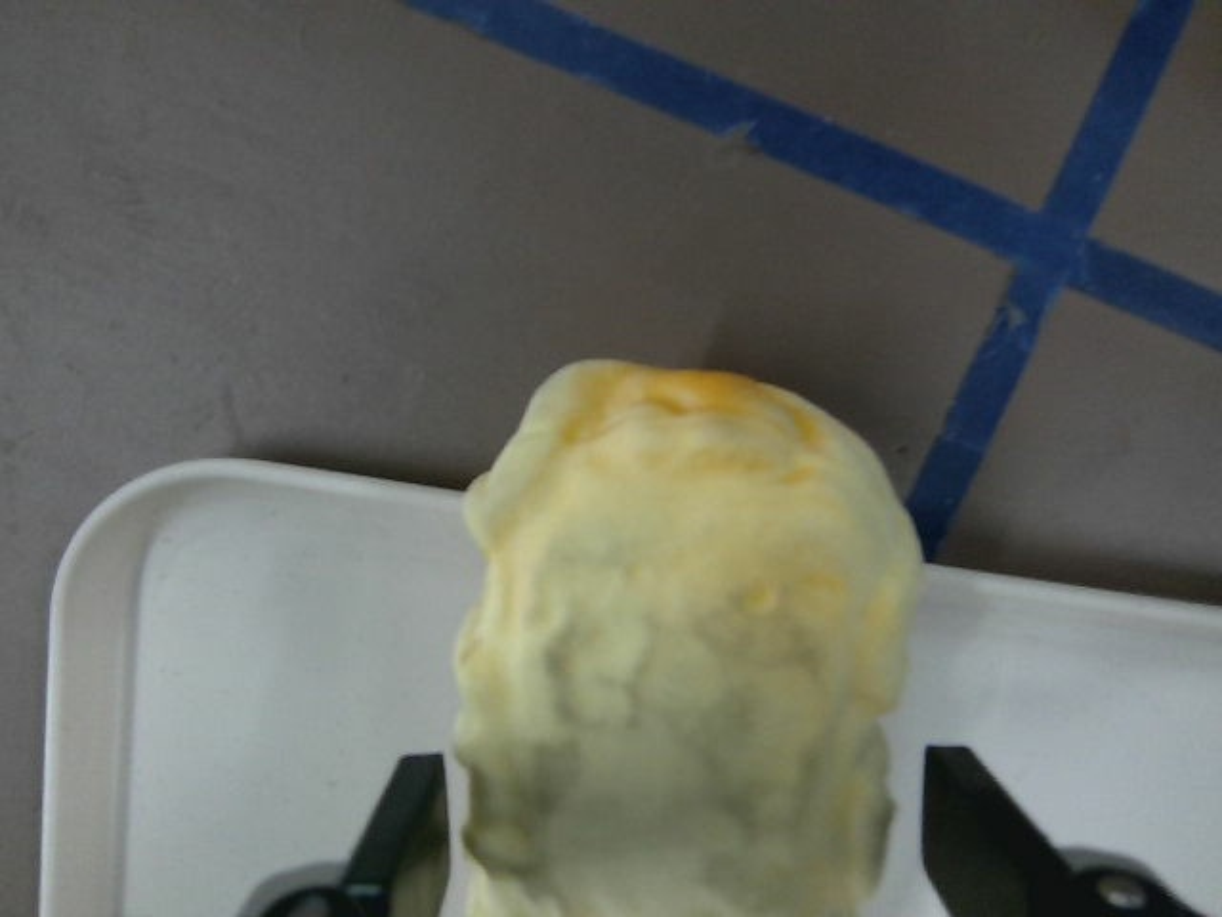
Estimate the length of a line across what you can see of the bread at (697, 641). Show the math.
True span ~ 6.6 cm
Endpoints: (459, 636), (908, 646)
Apparent span = sqrt((908 - 459)**2 + (646 - 636)**2) = 449 px
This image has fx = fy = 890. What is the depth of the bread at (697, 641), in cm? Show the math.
Depth = focal length * true span / apparent span = 890 * 6.6 / 449 = 13.1 cm
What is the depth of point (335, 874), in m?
0.180
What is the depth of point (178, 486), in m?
0.168
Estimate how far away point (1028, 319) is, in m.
0.165
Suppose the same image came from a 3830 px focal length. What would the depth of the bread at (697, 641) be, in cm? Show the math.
Depth = focal length * true span / apparent span = 3830 * 6.6 / 449 = 56.3 cm
